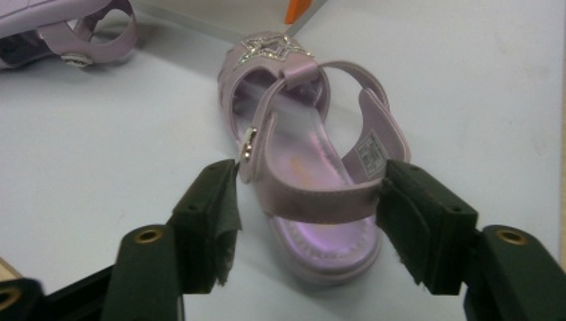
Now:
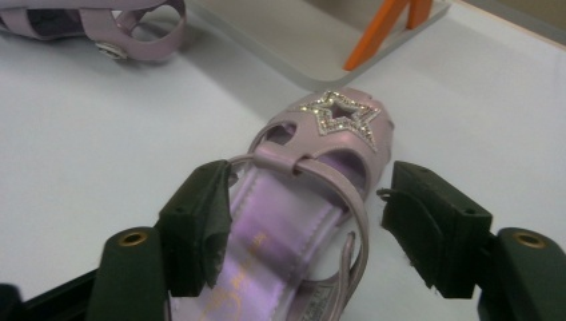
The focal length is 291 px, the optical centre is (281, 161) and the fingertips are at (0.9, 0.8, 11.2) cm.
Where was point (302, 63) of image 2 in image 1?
[247, 28]
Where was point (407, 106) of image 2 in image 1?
[350, 41]
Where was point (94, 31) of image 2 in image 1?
[56, 45]
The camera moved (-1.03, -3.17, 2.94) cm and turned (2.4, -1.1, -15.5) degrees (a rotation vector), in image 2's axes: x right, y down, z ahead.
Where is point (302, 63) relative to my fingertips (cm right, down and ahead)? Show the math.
Match in image 1: (247, 28)
Lens distortion: small
Without the rotation = (247, 28) rotated by (-2.4, 1.1, 15.5) degrees = (288, 39)
Parallax in y = 39 - 63 = -24 px
Pixels from centre = 39 - 161 = -122 px
Depth = (focal length * move down - pixels from centre * move ahead) / parallax = (291 * (-3.17) - (-122) * 2.94) / (-24) = (-922.47 - (-358.68)) / (-24) = -563.79 / (-24) = 23.5 cm
Right of the camera = (x - centre x) * depth / focal length = (302 - 281) * 23.5 / 291 = 1.7 cm
Down from the camera = (y - centre y) * depth / focal length = (63 - 161) * 23.5 / 291 = -7.9 cm
From the fingertips = (right, down, depth) - fingertips = (1.7, -7.9, 23.5) - (0.9, 0.8, 11.2) = (0.8, -8.7, 12.3) cm
Between the fingers? no
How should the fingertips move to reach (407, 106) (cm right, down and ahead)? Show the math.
Match in image 1: (350, 41)
Lens distortion: small
Without the rotation = (350, 41) rotated by (-2.4, 1.1, 15.5) degrees = (383, 77)
Parallax in y = 77 - 106 = -29 px
Pixels from centre = 77 - 161 = -84 px
Depth = (focal length * move down - pixels from centre * move ahead) / parallax = (291 * (-3.17) - (-84) * 2.94) / (-29) = (-922.47 - (-246.96)) / (-29) = -675.51 / (-29) = 23.3 cm
Right of the camera = (x - centre x) * depth / focal length = (407 - 281) * 23.3 / 291 = 10.1 cm
Down from the camera = (y - centre y) * depth / focal length = (106 - 161) * 23.3 / 291 = -4.4 cm
From the fingertips = (right, down, depth) - fingertips = (10.1, -4.4, 23.3) - (0.9, 0.8, 11.2) = (9.2, -5.2, 12.1) cm
Between the fingers? no
